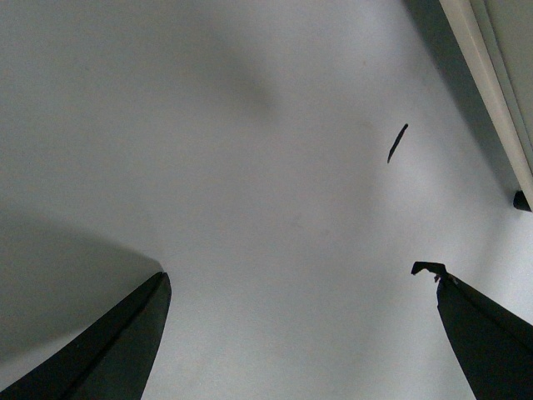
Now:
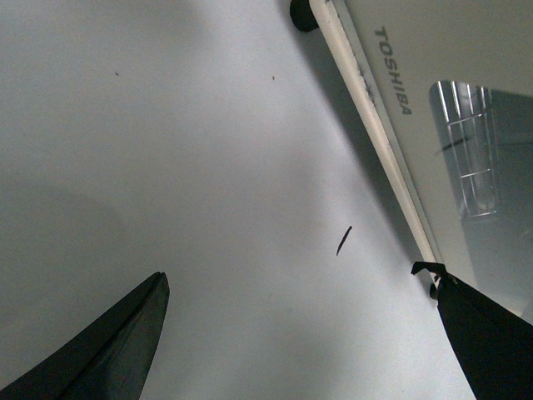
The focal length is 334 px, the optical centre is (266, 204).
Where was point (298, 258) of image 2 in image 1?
[334, 169]
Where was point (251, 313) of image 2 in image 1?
[276, 240]
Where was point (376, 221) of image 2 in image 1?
[441, 115]
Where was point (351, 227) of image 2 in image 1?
[406, 125]
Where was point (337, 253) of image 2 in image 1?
[388, 160]
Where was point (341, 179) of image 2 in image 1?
[390, 60]
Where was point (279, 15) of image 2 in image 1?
out of view
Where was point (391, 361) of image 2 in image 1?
hidden
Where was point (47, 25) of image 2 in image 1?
out of view
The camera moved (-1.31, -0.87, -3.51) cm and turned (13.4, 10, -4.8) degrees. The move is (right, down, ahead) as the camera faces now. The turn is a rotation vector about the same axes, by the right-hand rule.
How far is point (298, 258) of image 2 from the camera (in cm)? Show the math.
In image 1: (334, 169)
Lens distortion: small
Corrected for the turn = (334, 169) rotated by (-13.4, -10, 4.8) degrees = (274, 251)
Parallax in x = 274 - 298 = -24 px
Pixels from centre = 274 - 266 = 8 px
Depth = (focal length * move right - pixels from centre * move ahead) / parallax = (334 * (-1.31) - 8 * (-3.51)) / (-24) = (-437.54 - (-28.08)) / (-24) = -409.46 / (-24) = 17.1 cm
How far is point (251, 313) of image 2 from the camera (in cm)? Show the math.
In image 1: (276, 240)
Lens distortion: small
Corrected for the turn = (276, 240) rotated by (-13.4, -10, 4.8) degrees = (209, 322)
Parallax in x = 209 - 251 = -42 px
Pixels from centre = 209 - 266 = -57 px
Depth = (focal length * move right - pixels from centre * move ahead) / parallax = (334 * (-1.31) - (-57) * (-3.51)) / (-42) = (-437.54 - 200.07) / (-42) = -637.61 / (-42) = 15.2 cm
